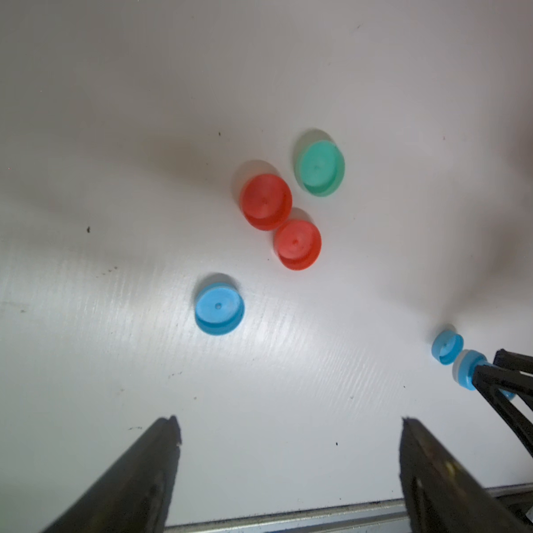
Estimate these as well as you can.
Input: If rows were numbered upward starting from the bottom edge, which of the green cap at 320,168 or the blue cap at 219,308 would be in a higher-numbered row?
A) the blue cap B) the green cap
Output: B
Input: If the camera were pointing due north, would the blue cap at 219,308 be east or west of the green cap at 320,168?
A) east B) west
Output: B
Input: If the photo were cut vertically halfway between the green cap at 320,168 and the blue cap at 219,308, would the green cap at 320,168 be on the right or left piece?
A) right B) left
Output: A
